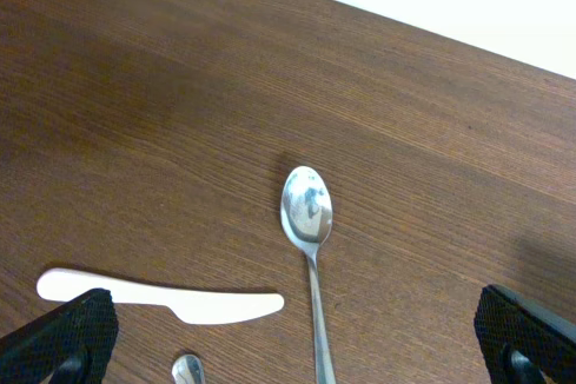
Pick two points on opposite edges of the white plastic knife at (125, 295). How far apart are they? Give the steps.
Real size ≈ 16.9 cm
Endpoints: (36, 285), (270, 313)
Apparent size = √((270 − 36)² + (313 − 285)²) = 236 px
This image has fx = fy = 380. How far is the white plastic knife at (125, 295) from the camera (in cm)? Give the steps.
Depth = focal length × real size / apparent size = 380 × 16.9 / 236 = 27.2 cm
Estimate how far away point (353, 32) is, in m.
0.407
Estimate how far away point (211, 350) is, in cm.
26.4
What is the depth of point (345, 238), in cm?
30.6
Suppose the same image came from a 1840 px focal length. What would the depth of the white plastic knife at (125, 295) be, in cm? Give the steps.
Depth = focal length × real size / apparent size = 1840 × 16.9 / 236 = 131.8 cm
